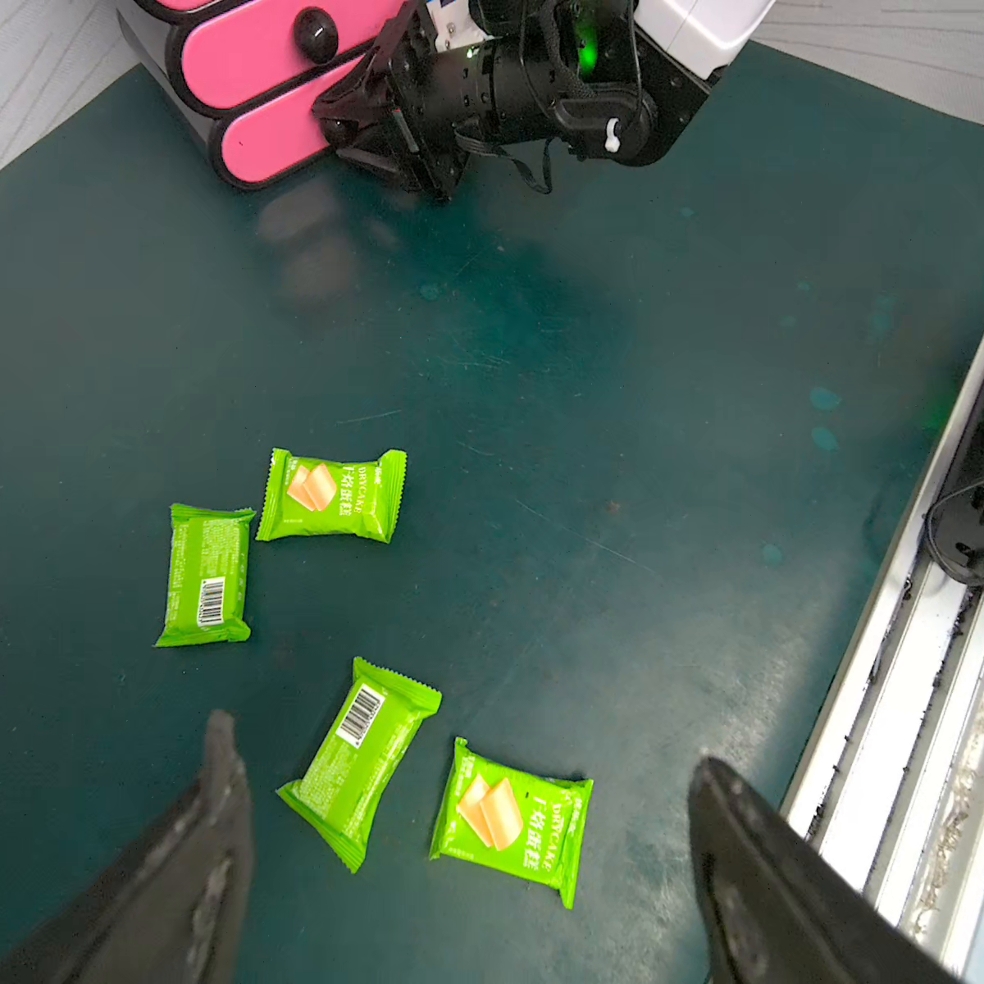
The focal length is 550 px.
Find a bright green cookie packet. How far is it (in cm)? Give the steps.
Pixel: (323, 497)
Endpoints: (265, 494), (401, 496)
Span in pixels = sqrt((401 - 265)^2 + (496 - 494)^2) = 136 px
Physical span ≈ 8.5 cm
Distance from the camera = focal length * physical span / span in pixels = 550 * 8.5 / 136 = 34.4 cm
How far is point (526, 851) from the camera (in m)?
0.265
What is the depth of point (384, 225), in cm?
43.1
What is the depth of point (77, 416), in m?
0.378
